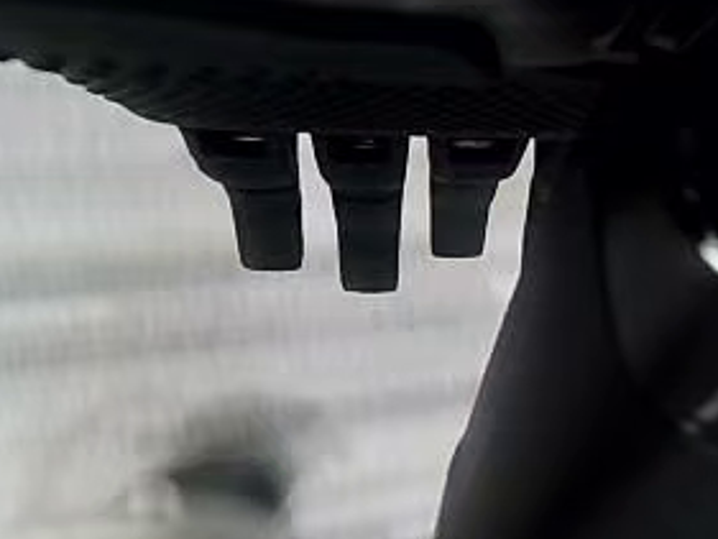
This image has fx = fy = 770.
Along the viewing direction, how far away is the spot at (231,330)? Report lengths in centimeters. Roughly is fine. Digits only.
59

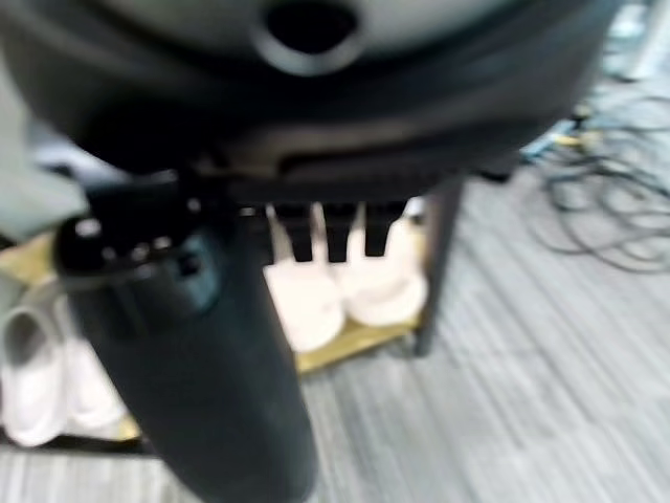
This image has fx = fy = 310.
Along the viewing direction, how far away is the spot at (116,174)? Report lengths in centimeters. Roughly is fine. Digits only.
6

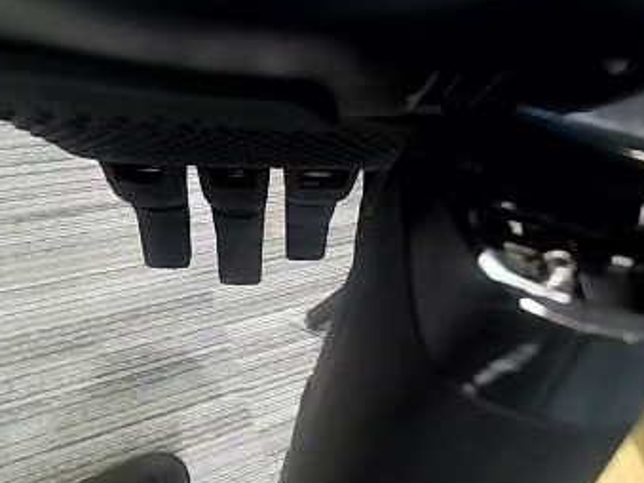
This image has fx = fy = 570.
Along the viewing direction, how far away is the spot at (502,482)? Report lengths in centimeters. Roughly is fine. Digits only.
7

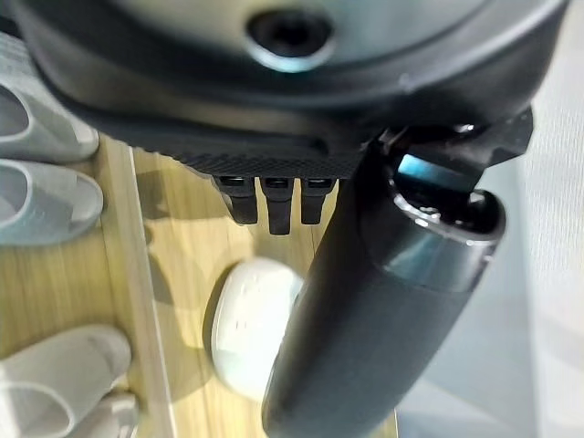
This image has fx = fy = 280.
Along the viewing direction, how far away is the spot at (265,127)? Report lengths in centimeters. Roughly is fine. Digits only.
5

